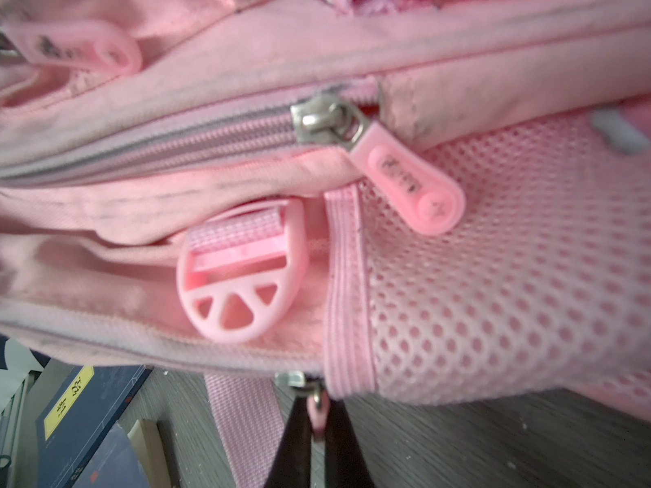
- camera range to the spot at (43, 246) (centimeters): 9
- the spot at (439, 129) depth (centimeters): 6
- the spot at (66, 197) vs the spot at (397, 207) closest: spot at (397, 207)
